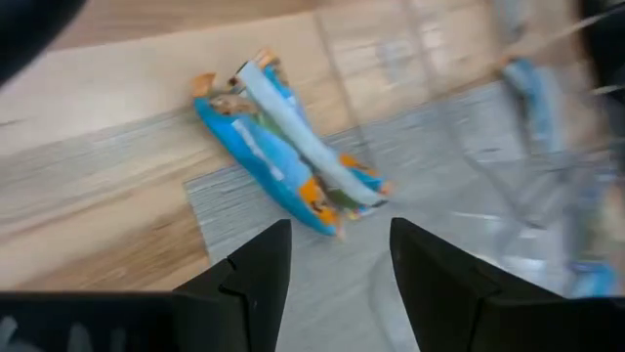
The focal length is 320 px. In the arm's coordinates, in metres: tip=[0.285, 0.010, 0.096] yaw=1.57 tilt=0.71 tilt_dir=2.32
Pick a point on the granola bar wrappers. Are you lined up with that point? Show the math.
Granola bar wrappers: at (288, 147)
Where the gripper would land if it went straight down: (235, 224)
Offset right in the picture ≈ 0.024 m
Offset up in the picture ≈ 0.050 m
Picture right, in the arm's axes = (cos(yaw), sin(yaw)) = (cos(1.57), sin(1.57)) = (0.001, 1.000)
Picture up, in the arm's axes = (-sin(yaw), cos(yaw)) = (-1.000, 0.001)
Move = offset right × picture right + offset up × picture up = 0.024 × (0.001, 1.000) + 0.050 × (-1.000, 0.001) = (-0.050, 0.024) m
New position = tip + move = (0.285, 0.010) + (-0.050, 0.024) = (0.235, 0.034) m
Length of the move = √((-0.050)² + 0.024²) = 0.055 m
Lined up (within 0.02 m)? 0.055 ≥ 0.02, so no
